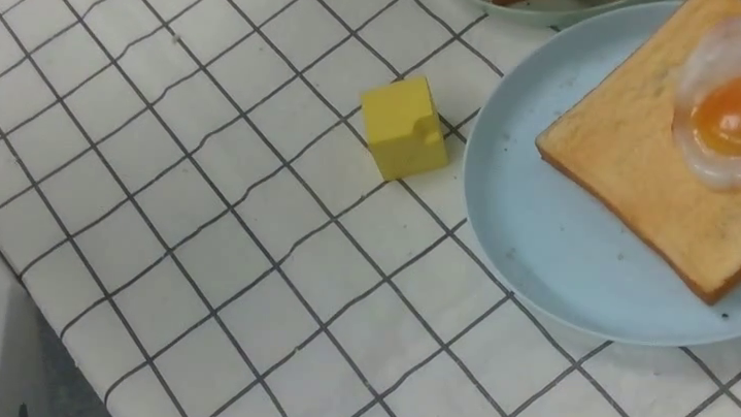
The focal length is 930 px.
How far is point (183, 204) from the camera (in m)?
0.515
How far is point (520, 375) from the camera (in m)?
0.425
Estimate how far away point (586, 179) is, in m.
0.443
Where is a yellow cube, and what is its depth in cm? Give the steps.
Position in the image: (406, 125)
Opposite edges: (390, 83), (415, 175)
Apparent size = sqrt((415 - 390)^2 + (175 - 83)^2) = 95 px
True size: about 4.8 cm
Depth = focal length * true size / apparent size = 930 * 4.8 / 95 = 47.0 cm
